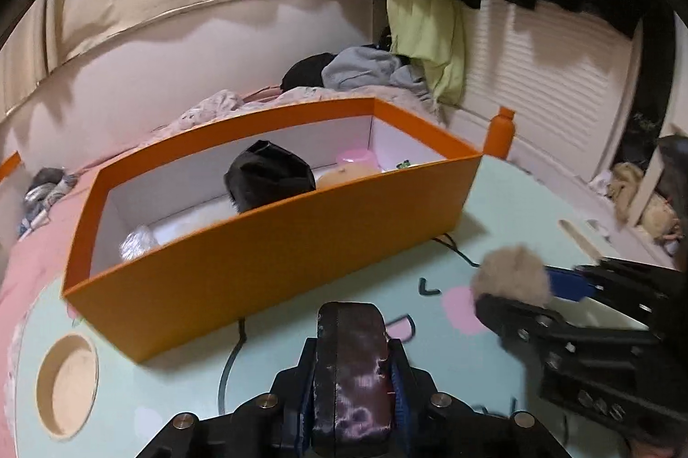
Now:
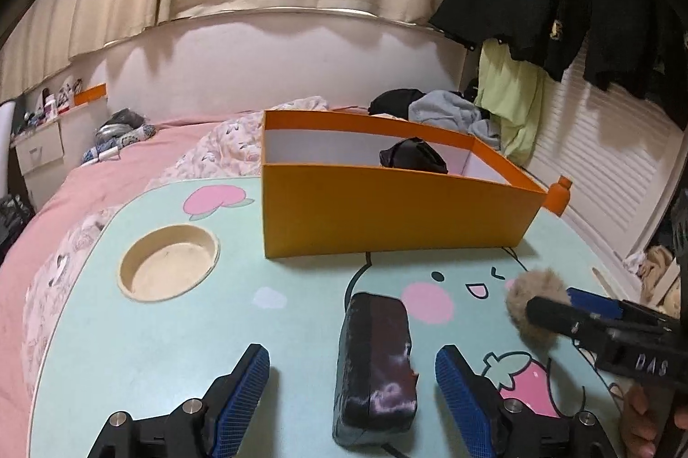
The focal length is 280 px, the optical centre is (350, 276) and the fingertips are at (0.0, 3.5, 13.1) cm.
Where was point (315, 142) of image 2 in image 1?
[162, 181]
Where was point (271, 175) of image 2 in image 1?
[81, 298]
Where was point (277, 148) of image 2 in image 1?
[117, 211]
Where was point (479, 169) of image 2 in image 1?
[391, 138]
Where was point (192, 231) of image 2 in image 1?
[77, 340]
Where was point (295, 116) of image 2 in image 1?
[129, 163]
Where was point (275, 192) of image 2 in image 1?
[96, 313]
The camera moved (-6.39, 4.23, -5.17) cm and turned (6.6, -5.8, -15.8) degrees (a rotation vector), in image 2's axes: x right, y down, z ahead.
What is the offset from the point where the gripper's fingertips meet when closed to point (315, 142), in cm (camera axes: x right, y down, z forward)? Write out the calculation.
In image 1: (162, 181)
Lens distortion: too large to triangulate
Estimated depth ~ 24.5 cm
Right of the camera ~ -3.3 cm
Down from the camera ~ -12.9 cm
From the fingertips = (right, down, depth) - fingertips = (-3.3, -12.9, 24.5) - (0.0, 3.5, 13.1) = (-3.3, -16.4, 11.4) cm
If I closed now, would that point be between the fingertips? no
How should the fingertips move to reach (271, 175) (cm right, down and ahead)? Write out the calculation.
In image 1: (81, 298)
Lens distortion: too large to triangulate
Estimated depth ~ 13.9 cm
Right of the camera ~ -4.2 cm
Down from the camera ~ -5.5 cm
From the fingertips = (right, down, depth) - fingertips = (-4.2, -5.5, 13.9) - (0.0, 3.5, 13.1) = (-4.2, -9.0, 0.8) cm
If I closed now, would that point be between the fingertips? no
